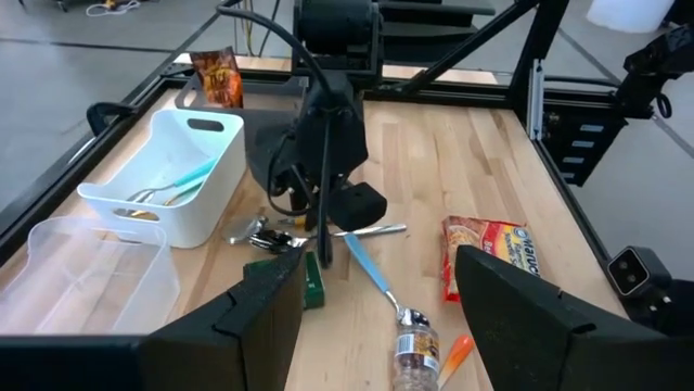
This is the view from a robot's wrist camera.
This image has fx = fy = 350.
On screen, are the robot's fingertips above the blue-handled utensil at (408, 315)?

yes

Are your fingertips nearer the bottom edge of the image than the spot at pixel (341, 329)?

no

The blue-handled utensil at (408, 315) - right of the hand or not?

yes

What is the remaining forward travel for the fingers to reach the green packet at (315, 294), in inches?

8.4

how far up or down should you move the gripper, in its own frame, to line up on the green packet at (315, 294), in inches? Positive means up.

-6.4

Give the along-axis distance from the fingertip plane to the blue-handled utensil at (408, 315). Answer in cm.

21.5

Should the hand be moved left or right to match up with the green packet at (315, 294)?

left

